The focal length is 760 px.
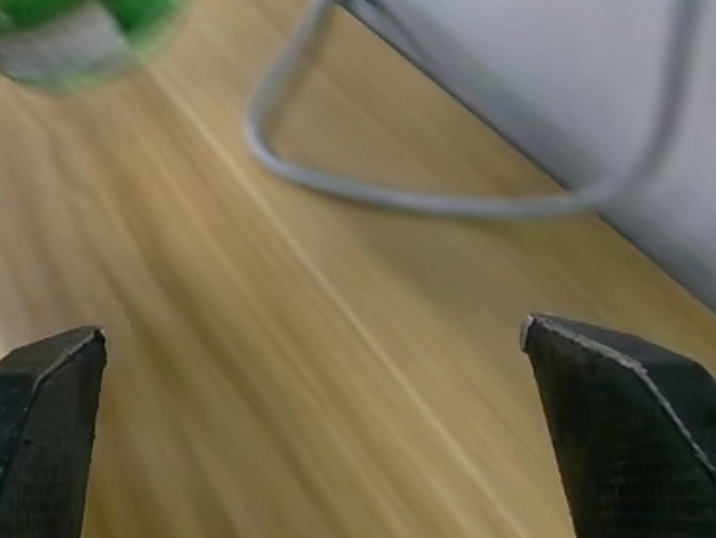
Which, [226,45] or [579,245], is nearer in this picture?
[579,245]

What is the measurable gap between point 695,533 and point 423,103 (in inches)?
11.81

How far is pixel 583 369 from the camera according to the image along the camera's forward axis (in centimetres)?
9.3

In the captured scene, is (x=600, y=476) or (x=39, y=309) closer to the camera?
(x=600, y=476)

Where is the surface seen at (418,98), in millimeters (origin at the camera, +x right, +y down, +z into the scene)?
(27, -79, 357)

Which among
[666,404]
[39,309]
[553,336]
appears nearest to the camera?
[666,404]

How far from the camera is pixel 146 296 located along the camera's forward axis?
318mm

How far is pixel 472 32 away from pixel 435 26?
0.033m

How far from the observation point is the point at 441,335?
284 mm

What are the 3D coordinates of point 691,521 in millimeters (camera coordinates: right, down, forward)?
(29, 22, 71)

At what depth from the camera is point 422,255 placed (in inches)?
12.02

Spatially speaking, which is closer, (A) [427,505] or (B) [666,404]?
(B) [666,404]

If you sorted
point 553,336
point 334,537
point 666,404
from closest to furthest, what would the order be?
point 666,404, point 553,336, point 334,537

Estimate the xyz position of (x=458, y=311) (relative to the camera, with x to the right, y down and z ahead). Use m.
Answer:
(0.037, 0.016, 0.289)

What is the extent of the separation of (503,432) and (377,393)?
45 millimetres

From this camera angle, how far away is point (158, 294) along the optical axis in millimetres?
317

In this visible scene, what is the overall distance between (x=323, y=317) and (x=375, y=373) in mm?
32

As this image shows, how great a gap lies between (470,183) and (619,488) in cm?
24.7

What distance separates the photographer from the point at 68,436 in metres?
0.081

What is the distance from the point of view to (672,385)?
0.259 feet

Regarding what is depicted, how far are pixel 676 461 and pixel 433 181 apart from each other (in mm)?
259

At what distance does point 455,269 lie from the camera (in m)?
0.299

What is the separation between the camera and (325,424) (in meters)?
0.270
